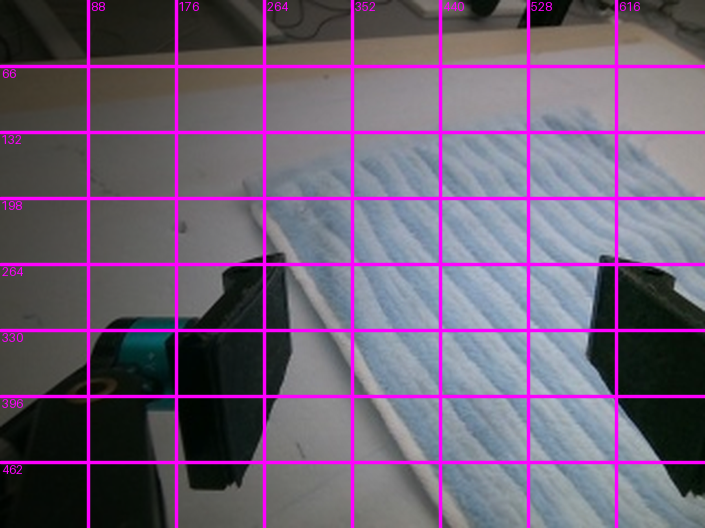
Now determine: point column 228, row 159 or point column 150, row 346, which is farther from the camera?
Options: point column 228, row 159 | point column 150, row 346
point column 228, row 159
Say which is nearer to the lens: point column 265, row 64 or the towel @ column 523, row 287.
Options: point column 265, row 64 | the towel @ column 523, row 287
the towel @ column 523, row 287
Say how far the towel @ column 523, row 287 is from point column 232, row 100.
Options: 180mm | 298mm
180mm
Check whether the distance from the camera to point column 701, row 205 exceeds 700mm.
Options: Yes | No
No
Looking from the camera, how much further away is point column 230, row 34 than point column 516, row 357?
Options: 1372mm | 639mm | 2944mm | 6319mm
1372mm
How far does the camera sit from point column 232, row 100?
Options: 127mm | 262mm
262mm
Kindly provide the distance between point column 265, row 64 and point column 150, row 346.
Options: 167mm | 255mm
255mm
